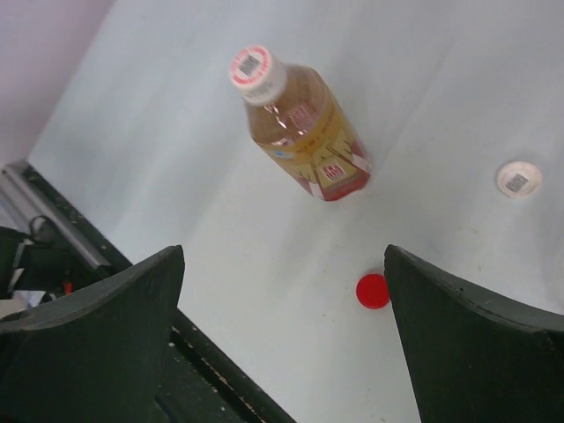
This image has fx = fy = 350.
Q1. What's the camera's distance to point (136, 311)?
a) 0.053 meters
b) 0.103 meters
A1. b) 0.103 meters

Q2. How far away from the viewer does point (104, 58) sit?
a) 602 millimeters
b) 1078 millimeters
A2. a) 602 millimeters

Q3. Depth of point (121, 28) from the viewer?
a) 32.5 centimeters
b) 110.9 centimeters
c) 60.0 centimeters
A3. c) 60.0 centimeters

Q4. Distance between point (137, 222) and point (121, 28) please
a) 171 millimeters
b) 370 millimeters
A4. b) 370 millimeters

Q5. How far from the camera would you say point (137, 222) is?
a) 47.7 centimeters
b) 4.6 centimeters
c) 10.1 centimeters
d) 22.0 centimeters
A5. a) 47.7 centimeters

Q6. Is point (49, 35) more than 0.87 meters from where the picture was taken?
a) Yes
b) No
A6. b) No

